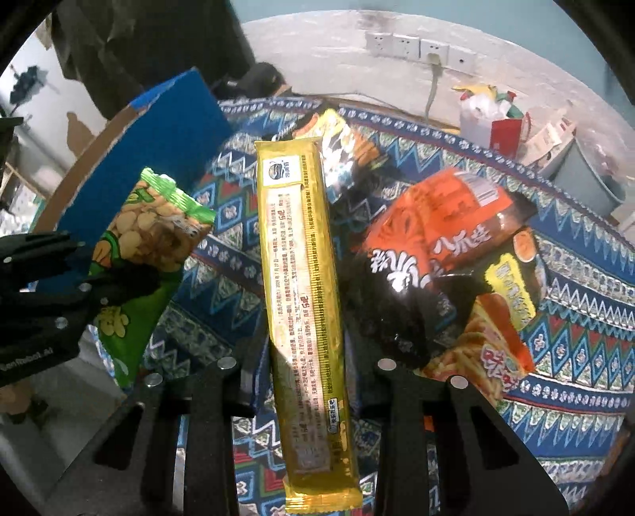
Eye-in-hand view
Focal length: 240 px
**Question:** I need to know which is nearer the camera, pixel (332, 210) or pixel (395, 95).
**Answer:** pixel (332, 210)

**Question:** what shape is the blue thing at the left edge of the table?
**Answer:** box-shaped

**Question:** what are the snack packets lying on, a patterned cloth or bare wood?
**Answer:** cloth

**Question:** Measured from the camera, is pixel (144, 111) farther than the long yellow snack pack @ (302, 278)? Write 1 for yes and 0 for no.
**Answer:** 1

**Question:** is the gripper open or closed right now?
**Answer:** closed on a package

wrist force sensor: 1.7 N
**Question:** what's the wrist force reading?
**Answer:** 1.7 N

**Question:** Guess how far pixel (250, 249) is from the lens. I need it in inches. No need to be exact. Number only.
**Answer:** 9

